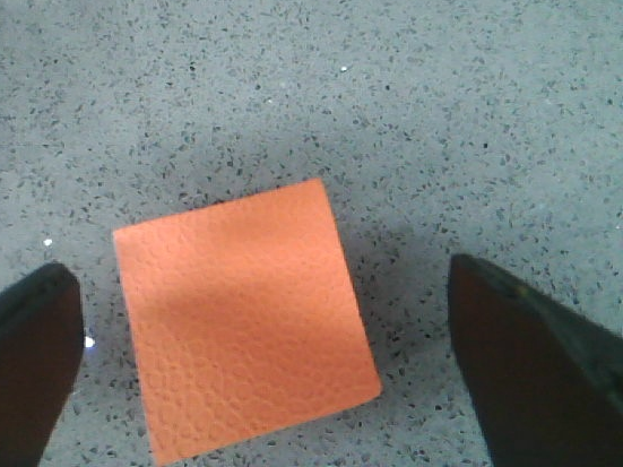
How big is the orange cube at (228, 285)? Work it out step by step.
True size ≈ 5.7 cm
Edge pixels: (206, 208), (270, 430)
Size in the image = √((270 − 206)² + (430 − 208)²) = 231 px
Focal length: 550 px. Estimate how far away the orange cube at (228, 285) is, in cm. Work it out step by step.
Distance from the camera = focal length × true size / size in the image = 550 × 5.7 / 231 = 13.6 cm
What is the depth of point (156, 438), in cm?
13.2
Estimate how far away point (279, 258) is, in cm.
14.7
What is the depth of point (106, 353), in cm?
19.6
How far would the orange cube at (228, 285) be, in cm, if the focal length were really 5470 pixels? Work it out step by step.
Distance from the camera = focal length × true size / size in the image = 5470 × 5.7 / 231 = 135.0 cm
